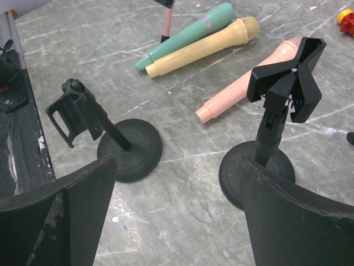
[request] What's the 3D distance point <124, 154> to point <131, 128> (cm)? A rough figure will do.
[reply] I get 5 centimetres.
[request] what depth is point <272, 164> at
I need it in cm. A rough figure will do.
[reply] About 35 centimetres.
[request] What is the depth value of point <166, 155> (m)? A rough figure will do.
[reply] Estimated at 0.41 metres.
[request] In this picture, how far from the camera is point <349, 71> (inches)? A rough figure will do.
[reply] That's 16 inches.
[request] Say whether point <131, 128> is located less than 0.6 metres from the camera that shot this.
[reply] Yes
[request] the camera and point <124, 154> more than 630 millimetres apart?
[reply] No
